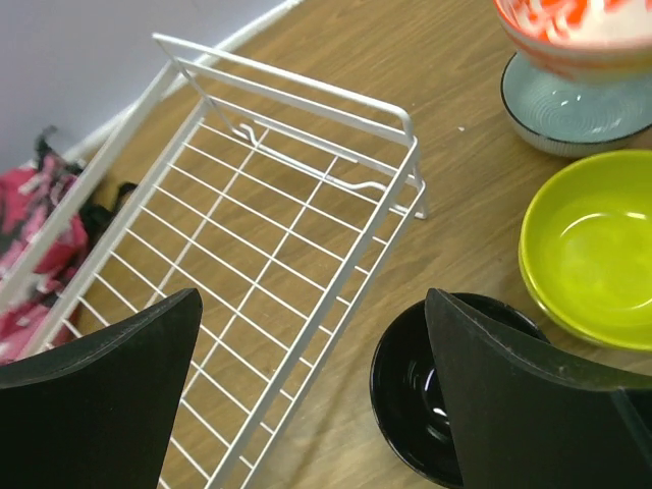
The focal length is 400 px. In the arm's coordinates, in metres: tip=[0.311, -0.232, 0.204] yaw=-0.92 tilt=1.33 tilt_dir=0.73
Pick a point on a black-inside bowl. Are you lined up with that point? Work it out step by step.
Black-inside bowl: pixel (409, 406)
Going straight down, the gripper lands at: (381, 357)
Gap right in the picture ≈ 0.012 m
Gap up in the picture ≈ -0.029 m
Picture right, in the arm's axes = (cos(yaw), sin(yaw)) = (cos(-0.92), sin(-0.92)) = (0.606, -0.796)
Picture up, in the arm's axes = (-sin(yaw), cos(yaw)) = (0.796, 0.606)
Move = gap right × picture right + gap up × picture up = 0.012 × (0.606, -0.796) + (-0.029) × (0.796, 0.606) = (-0.016, -0.027) m
Target = tip + move = (0.311, -0.232) + (-0.016, -0.027) = (0.295, -0.259) m
Length of the move = √((-0.016)² + (-0.027)²) = 0.031 m
Lined up (within 0.02 m)? 0.031 ≥ 0.02, so no
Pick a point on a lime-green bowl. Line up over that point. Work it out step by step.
Lime-green bowl: pixel (585, 247)
Going straight down, the gripper lands at: (381, 357)
Gap right in the picture ≈ 0.137 m
Gap up in the picture ≈ 0.065 m
Picture right, in the arm's axes = (cos(yaw), sin(yaw)) = (cos(-0.92), sin(-0.92)) = (0.606, -0.796)
Picture up, in the arm's axes = (-sin(yaw), cos(yaw)) = (0.796, 0.606)
Move = gap right × picture right + gap up × picture up = 0.137 × (0.606, -0.796) + 0.065 × (0.796, 0.606) = (0.135, -0.070) m
Target = tip + move = (0.311, -0.232) + (0.135, -0.070) = (0.446, -0.302) m
Length of the move = √(0.135² + (-0.070)²) = 0.152 m
Lined up before moving (within 0.02 m)? 0.152 ≥ 0.02, so no
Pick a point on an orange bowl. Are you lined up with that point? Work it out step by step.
Orange bowl: pixel (618, 46)
Going straight down, the gripper lands at: (381, 357)
Gap right in the picture ≈ 0.144 m
Gap up in the picture ≈ 0.123 m
Picture right, in the arm's axes = (cos(yaw), sin(yaw)) = (cos(-0.92), sin(-0.92)) = (0.606, -0.796)
Picture up, in the arm's axes = (-sin(yaw), cos(yaw)) = (0.796, 0.606)
Move = gap right × picture right + gap up × picture up = 0.144 × (0.606, -0.796) + 0.123 × (0.796, 0.606) = (0.185, -0.040) m
Target = tip + move = (0.311, -0.232) + (0.185, -0.040) = (0.496, -0.272) m
Length of the move = √(0.185² + (-0.040)²) = 0.189 m
Lined up (within 0.02 m)? 0.189 ≥ 0.02, so no
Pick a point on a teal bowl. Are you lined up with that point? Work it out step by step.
Teal bowl: pixel (568, 119)
Going straight down, the gripper lands at: (381, 357)
Gap right in the picture ≈ 0.160 m
Gap up in the picture ≈ 0.186 m
Picture right, in the arm's axes = (cos(yaw), sin(yaw)) = (cos(-0.92), sin(-0.92)) = (0.606, -0.796)
Picture up, in the arm's axes = (-sin(yaw), cos(yaw)) = (0.796, 0.606)
Move = gap right × picture right + gap up × picture up = 0.160 × (0.606, -0.796) + 0.186 × (0.796, 0.606) = (0.245, -0.015) m
Target = tip + move = (0.311, -0.232) + (0.245, -0.015) = (0.556, -0.247) m
Length of the move = √(0.245² + (-0.015)²) = 0.245 m
Lined up (within 0.02 m)? 0.245 ≥ 0.02, so no
